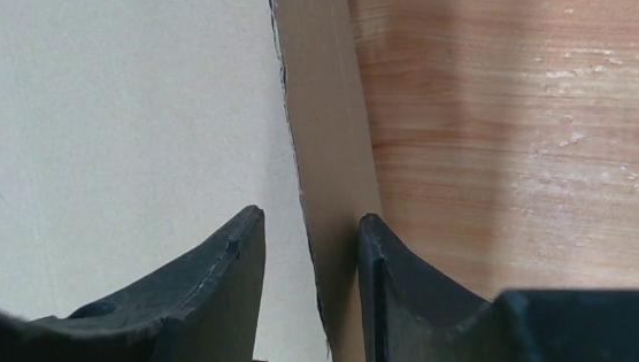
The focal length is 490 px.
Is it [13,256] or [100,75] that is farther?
[13,256]

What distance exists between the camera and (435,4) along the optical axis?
0.179m

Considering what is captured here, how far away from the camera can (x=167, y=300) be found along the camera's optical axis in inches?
3.19

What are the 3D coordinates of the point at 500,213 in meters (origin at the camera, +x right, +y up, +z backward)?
(0.067, -0.012, -0.182)

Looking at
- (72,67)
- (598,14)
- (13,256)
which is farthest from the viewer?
(13,256)

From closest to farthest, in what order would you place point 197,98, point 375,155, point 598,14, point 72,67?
point 598,14, point 375,155, point 197,98, point 72,67

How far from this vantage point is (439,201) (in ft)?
0.619

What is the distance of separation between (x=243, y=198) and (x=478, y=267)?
102mm

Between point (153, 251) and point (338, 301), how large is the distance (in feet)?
0.429

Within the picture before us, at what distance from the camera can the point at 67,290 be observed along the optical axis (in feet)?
0.852

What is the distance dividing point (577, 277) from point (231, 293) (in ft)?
0.436

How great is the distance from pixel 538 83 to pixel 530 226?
0.170ft

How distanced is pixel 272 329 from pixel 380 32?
0.441 ft

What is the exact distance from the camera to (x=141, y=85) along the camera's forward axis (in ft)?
0.747

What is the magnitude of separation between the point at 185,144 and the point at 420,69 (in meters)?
0.109

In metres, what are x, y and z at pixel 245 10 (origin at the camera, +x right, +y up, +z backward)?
(-0.031, 0.072, -0.205)

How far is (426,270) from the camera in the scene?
0.095 meters

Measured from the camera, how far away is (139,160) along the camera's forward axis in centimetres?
23.4

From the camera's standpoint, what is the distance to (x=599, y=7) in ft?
0.529

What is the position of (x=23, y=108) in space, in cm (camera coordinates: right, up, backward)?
(-15.2, 3.7, -25.4)

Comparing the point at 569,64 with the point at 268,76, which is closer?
the point at 569,64

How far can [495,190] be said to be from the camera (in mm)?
181

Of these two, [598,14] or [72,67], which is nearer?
[598,14]
